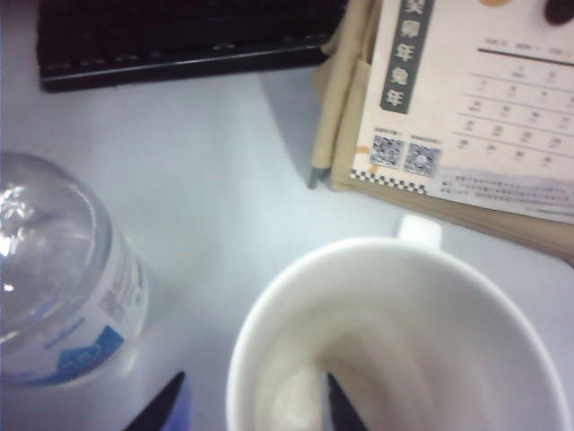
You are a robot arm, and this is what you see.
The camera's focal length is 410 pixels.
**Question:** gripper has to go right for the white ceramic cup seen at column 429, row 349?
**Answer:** yep

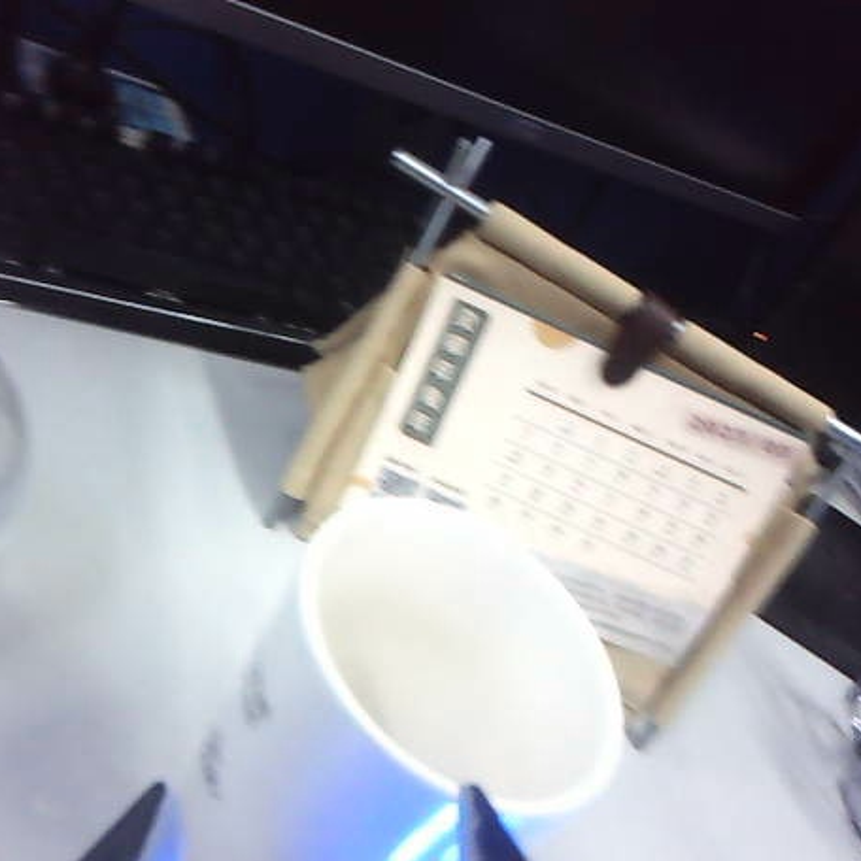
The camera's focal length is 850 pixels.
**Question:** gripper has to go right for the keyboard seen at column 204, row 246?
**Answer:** nope

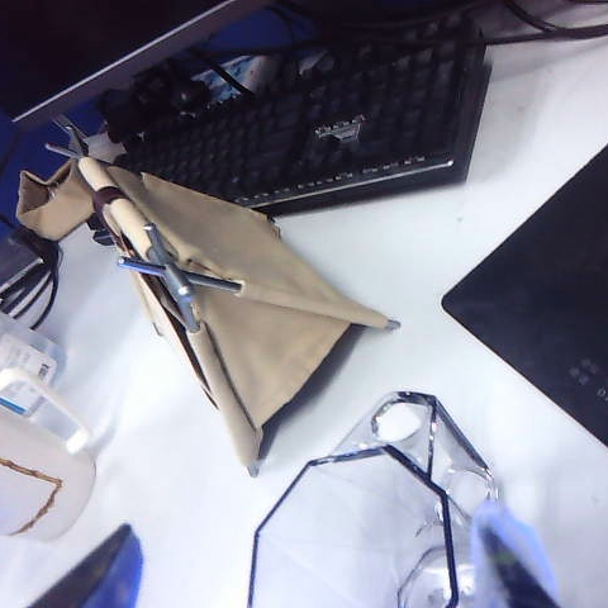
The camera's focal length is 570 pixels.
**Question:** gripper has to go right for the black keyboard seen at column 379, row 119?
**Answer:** yep

